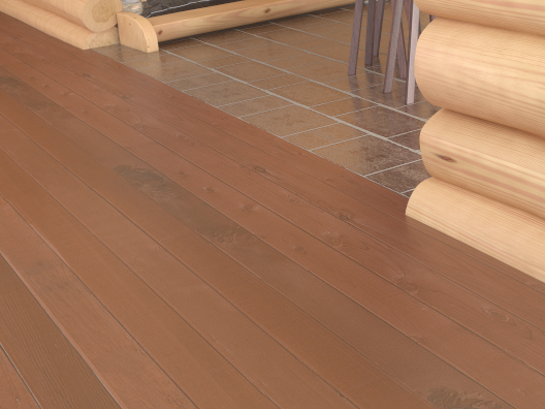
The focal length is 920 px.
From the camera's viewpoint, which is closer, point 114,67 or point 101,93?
point 101,93

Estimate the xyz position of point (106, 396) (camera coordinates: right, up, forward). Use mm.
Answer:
(-525, -609, 2971)

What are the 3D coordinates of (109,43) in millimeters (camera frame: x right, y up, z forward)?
(-1387, 1375, 7887)

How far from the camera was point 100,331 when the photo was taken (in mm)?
3361

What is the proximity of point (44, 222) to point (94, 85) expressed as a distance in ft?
8.23

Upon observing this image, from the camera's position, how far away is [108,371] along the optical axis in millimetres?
3106

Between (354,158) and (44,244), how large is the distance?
1.66m

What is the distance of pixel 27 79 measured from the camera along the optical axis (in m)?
6.97

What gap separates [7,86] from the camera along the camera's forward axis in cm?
680

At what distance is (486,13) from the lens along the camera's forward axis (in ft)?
11.4

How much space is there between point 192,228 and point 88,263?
0.50 m

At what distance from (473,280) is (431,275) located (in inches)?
6.4

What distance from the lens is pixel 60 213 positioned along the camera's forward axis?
4434mm

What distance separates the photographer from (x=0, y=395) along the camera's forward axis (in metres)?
3.03

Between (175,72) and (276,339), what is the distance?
13.0 feet

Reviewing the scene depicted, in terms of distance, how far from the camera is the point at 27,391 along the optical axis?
9.95 feet

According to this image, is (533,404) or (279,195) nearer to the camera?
(533,404)

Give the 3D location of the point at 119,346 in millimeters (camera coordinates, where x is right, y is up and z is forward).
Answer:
(-533, -494, 3248)

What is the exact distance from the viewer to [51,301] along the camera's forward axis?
3.61m

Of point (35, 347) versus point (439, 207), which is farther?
point (439, 207)

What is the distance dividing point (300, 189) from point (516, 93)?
1.40 m

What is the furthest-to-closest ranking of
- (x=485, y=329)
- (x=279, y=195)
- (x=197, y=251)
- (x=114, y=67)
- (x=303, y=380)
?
(x=114, y=67), (x=279, y=195), (x=197, y=251), (x=485, y=329), (x=303, y=380)

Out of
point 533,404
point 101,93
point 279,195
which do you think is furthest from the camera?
point 101,93
